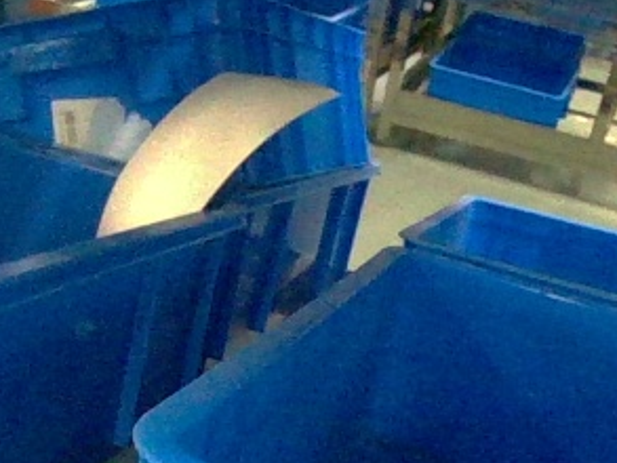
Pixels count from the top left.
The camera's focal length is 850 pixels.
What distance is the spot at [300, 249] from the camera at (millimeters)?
About 930 mm.
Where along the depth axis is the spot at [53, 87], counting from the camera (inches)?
About 30.9 in.
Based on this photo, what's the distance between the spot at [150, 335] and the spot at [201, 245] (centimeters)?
About 8.2 cm.
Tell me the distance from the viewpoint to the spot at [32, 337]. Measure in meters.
About 0.430 m.
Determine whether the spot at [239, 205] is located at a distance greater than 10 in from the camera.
Yes.
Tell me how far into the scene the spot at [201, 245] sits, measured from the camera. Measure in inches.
About 24.3 in.
